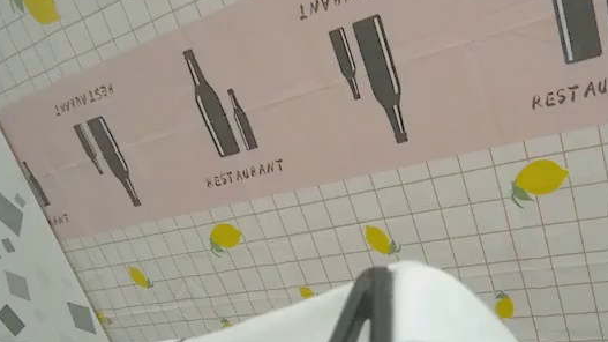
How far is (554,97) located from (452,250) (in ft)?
0.908

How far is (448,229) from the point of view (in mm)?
857

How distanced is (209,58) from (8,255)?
32.53 inches

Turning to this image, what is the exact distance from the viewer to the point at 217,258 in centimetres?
111.6

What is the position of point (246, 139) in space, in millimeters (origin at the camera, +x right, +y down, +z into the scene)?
(-92, -51, 989)

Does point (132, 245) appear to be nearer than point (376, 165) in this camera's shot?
No

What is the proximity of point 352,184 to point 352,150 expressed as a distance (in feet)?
0.185

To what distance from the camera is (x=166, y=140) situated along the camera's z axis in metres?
1.076

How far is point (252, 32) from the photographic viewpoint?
3.016 feet

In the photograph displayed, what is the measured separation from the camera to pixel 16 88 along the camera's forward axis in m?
1.224

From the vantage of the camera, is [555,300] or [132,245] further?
[132,245]

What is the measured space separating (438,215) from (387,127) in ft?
0.512

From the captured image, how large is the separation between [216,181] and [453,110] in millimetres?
458

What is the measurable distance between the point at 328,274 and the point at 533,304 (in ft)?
1.165

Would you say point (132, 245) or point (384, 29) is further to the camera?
point (132, 245)

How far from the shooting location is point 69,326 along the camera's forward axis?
143.2 cm

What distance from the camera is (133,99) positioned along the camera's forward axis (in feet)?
3.552

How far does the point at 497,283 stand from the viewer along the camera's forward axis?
842 millimetres

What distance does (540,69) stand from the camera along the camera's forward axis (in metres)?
0.725

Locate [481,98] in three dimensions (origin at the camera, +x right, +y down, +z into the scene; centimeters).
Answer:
(24.6, -9.9, 77.4)

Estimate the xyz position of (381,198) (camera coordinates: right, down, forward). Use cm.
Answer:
(12.5, 4.3, 89.9)
